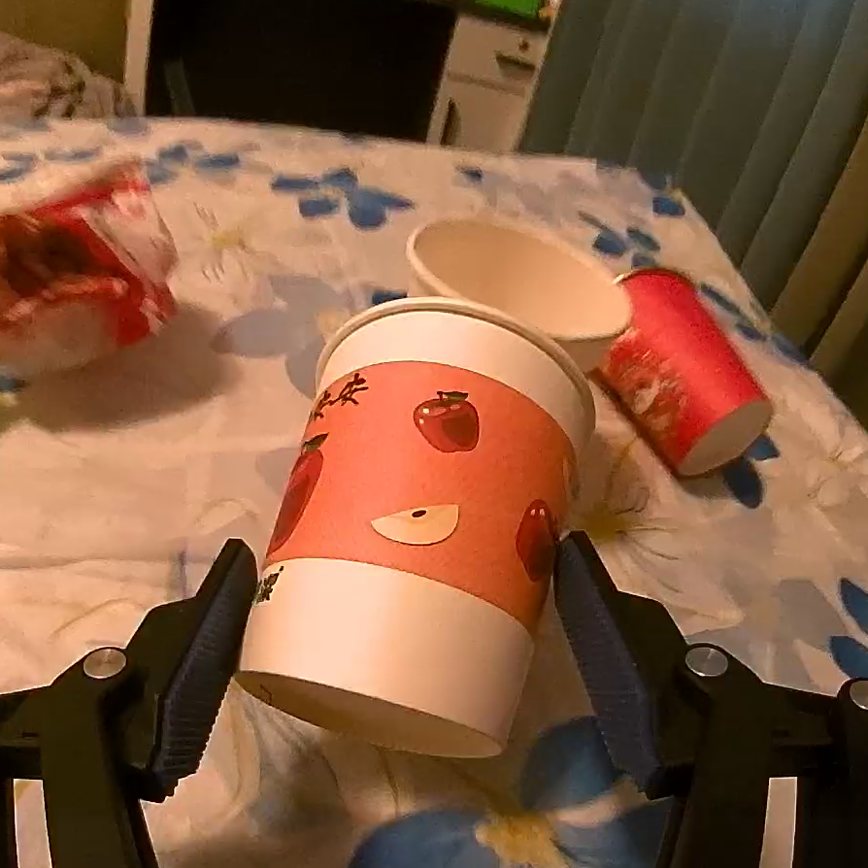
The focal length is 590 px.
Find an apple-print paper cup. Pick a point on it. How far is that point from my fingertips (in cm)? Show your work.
Where the fingertips would meet: pixel (406, 556), depth ~ 13.1 cm
Apple-print paper cup: pixel (432, 482), depth ~ 10.3 cm
Ahead = object depth - fingertip depth = 10.3 - 13.1 = -2.8 cm
Right of the fingertips ~ 0.5 cm
Down from the fingertips ~ -2.1 cm
Straight-line distance = sqrt(ahead**2 + right**2 + down**2) = sqrt((-2.8)**2 + 0.5**2 + (-2.1)**2) = 3.5 cm
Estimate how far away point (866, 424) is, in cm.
48.1
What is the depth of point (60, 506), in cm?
16.6
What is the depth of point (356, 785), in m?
0.12
